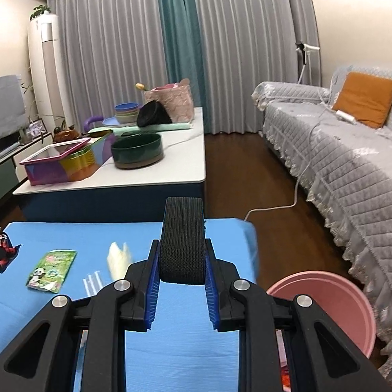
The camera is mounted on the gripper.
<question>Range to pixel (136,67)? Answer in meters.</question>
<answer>1.838 m</answer>
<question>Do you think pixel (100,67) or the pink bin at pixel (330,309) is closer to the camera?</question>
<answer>The pink bin at pixel (330,309)</answer>
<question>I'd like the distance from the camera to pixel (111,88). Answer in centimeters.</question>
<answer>193.8 cm</answer>
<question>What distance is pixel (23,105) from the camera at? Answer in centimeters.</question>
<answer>124.7 cm</answer>
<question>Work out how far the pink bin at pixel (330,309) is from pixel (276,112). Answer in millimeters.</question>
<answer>1289 mm</answer>
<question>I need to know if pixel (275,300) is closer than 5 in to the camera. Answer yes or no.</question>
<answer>Yes</answer>
